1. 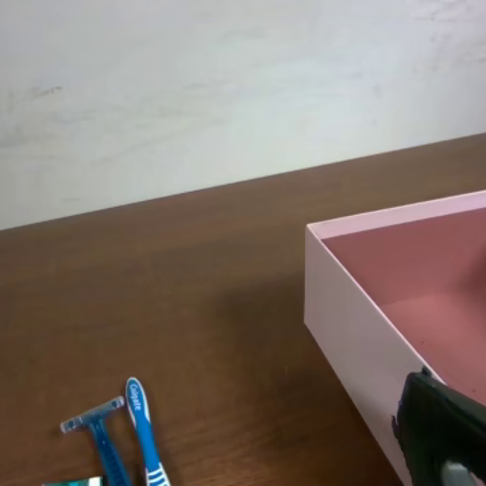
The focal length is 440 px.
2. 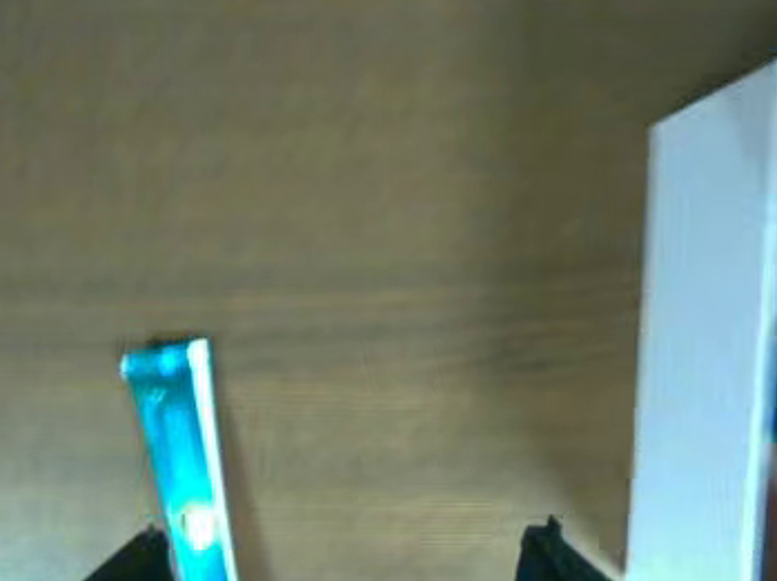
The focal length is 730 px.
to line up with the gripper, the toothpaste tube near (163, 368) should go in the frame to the right.
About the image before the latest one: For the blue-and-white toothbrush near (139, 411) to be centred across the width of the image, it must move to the right.
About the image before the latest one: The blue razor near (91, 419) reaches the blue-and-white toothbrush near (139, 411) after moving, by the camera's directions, 3.4 cm right, 0.8 cm up and 0.6 cm back.
